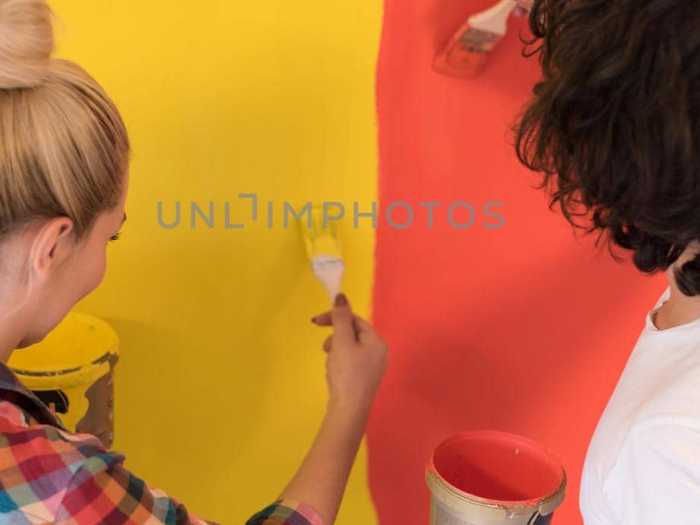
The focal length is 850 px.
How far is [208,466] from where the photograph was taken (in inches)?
47.4

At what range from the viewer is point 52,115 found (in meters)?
0.68

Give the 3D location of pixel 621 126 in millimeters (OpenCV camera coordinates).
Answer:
(198, -100, 621)

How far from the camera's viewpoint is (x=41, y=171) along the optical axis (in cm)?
68

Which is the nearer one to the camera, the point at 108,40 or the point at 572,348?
the point at 108,40

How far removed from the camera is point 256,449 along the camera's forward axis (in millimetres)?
1214

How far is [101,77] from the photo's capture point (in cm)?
101

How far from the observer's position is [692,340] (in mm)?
699

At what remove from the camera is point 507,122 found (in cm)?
114

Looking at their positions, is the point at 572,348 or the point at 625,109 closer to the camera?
the point at 625,109

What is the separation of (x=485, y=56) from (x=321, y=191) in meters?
0.27

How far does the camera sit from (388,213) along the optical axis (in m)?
1.14

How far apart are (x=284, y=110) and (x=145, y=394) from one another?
16.7 inches

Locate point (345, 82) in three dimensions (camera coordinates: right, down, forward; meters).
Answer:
(-0.01, -0.23, 1.08)

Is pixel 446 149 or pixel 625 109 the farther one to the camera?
pixel 446 149

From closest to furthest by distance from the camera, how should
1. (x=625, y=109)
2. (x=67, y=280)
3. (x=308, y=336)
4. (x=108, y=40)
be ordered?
(x=625, y=109)
(x=67, y=280)
(x=108, y=40)
(x=308, y=336)

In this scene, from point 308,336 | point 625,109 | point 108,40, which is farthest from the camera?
point 308,336

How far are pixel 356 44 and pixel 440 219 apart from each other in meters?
0.26

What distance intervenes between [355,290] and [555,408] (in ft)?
1.17

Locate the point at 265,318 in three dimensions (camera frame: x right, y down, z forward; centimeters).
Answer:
(-11, 8, 115)

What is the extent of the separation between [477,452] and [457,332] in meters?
0.23

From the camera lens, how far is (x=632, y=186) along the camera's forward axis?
2.06 ft

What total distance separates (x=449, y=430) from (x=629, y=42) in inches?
30.7
